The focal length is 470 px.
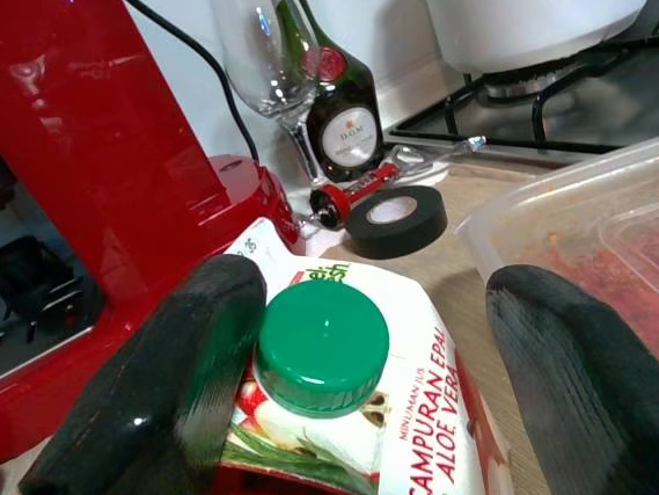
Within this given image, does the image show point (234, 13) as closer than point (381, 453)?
No

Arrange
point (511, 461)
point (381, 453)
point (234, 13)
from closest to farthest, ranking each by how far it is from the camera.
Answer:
point (381, 453)
point (511, 461)
point (234, 13)

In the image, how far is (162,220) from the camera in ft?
0.919

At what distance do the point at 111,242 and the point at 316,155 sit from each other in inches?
8.88

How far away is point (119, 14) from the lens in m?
0.278

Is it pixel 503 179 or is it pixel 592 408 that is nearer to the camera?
pixel 592 408

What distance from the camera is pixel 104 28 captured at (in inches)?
10.43

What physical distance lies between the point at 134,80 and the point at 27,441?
0.221 meters

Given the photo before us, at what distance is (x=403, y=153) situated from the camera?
43.8 centimetres

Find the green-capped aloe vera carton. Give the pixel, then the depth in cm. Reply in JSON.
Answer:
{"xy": [368, 424], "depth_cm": 8.6}

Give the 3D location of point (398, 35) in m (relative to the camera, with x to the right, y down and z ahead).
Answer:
(0.086, -0.262, 0.572)

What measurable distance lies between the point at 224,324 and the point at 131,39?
10.62 inches

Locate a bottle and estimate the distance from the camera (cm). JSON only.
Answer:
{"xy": [339, 99], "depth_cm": 42.2}

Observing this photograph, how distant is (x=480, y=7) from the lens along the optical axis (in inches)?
15.92

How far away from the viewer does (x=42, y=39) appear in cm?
23.2

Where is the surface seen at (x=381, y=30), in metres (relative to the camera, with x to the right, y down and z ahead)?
(0.063, -0.262, 0.561)

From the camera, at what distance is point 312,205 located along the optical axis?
389mm

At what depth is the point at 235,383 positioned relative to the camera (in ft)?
0.282

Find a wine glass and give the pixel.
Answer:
(258, 41)

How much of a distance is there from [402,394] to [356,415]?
0.037 ft
